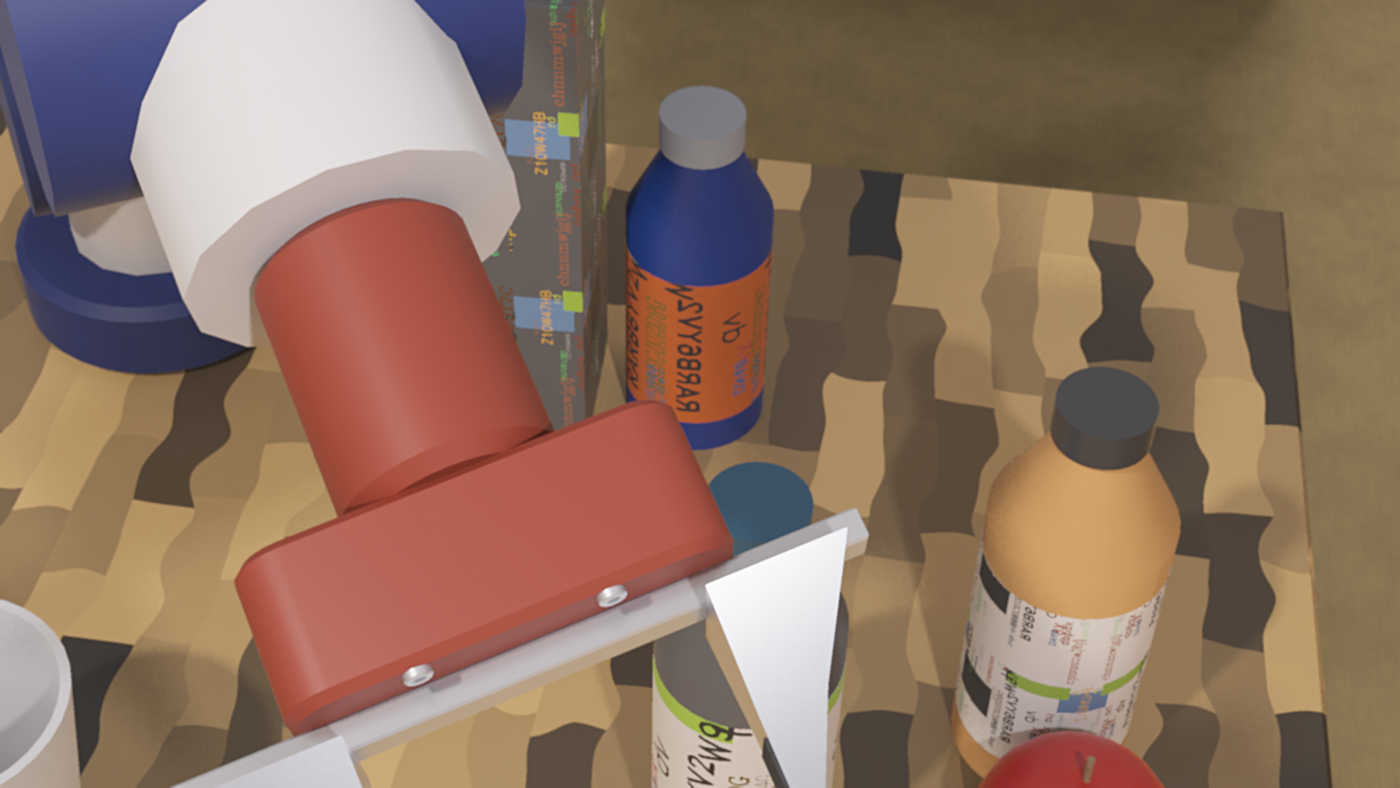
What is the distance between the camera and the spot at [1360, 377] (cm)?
175.0

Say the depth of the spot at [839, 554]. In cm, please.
36.3

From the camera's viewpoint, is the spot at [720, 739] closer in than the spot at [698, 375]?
Yep

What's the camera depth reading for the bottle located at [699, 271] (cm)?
77.7

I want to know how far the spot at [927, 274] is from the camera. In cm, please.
91.6

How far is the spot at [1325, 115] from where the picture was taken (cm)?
199.1

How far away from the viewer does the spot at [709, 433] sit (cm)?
83.6

